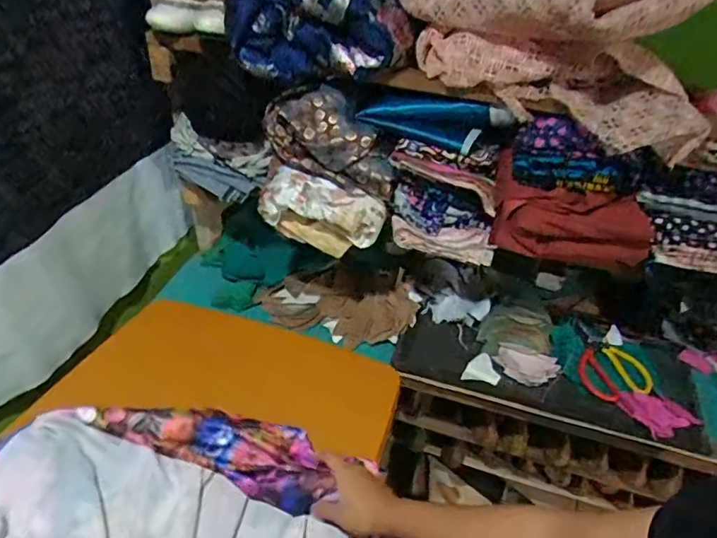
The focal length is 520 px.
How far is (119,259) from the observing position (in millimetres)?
1007

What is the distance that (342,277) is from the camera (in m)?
1.121

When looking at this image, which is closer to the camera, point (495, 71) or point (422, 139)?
point (495, 71)

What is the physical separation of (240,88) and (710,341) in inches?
40.19

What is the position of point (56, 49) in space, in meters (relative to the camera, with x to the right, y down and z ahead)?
(-0.475, -0.345, 0.817)

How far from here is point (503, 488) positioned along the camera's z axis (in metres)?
1.412

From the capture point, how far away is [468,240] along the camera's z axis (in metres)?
0.856

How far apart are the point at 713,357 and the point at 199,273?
42.46 inches

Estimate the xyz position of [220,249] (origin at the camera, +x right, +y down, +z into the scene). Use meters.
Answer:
(-0.320, -0.046, 1.209)

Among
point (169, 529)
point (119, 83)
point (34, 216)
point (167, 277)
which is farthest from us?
point (167, 277)

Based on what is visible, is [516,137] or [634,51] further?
[516,137]

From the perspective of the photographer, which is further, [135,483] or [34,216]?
[34,216]

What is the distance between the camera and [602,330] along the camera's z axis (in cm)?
102.9

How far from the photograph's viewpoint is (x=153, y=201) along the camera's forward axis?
1.131 metres

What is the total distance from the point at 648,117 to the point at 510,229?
0.748 feet

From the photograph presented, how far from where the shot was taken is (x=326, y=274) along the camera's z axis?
1.142 m

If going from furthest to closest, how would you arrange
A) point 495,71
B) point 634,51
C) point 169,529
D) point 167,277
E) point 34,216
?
point 167,277 → point 34,216 → point 495,71 → point 634,51 → point 169,529

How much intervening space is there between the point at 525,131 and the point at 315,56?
0.331 meters

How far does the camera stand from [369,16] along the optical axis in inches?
29.35

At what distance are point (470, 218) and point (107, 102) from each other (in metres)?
0.676

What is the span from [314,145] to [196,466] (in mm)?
497

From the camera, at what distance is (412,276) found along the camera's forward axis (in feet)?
3.661

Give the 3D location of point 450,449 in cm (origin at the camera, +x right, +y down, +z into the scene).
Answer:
(22.8, 44.8, 130.2)
